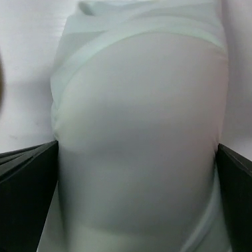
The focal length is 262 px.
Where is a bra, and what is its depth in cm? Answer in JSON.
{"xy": [139, 92], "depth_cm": 12.9}
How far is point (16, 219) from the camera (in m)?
0.100
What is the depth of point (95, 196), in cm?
12.3
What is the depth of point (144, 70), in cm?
13.3
